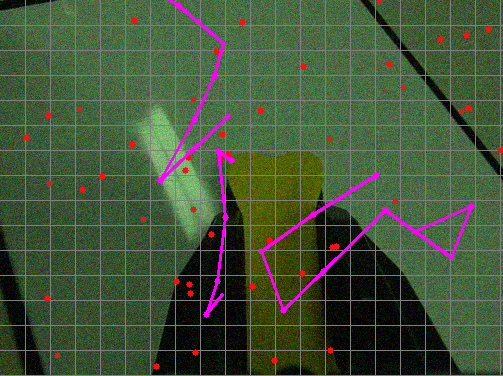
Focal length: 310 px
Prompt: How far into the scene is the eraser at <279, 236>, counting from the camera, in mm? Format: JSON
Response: {"result_mm": 92}

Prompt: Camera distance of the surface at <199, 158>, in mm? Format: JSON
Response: {"result_mm": 117}

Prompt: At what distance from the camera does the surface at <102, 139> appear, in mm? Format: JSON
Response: {"result_mm": 113}

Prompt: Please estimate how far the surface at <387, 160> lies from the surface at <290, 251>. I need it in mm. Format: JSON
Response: {"result_mm": 69}

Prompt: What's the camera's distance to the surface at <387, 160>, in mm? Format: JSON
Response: {"result_mm": 130}

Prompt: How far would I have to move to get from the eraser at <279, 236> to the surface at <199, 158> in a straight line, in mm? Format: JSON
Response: {"result_mm": 45}

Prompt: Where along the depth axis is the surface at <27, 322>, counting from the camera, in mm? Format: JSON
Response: {"result_mm": 87}

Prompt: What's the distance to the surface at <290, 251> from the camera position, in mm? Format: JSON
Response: {"result_mm": 90}

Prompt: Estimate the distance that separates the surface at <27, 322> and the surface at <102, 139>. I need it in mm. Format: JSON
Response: {"result_mm": 63}

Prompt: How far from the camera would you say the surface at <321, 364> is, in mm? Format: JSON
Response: {"result_mm": 78}

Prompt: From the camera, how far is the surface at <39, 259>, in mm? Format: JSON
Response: {"result_mm": 93}

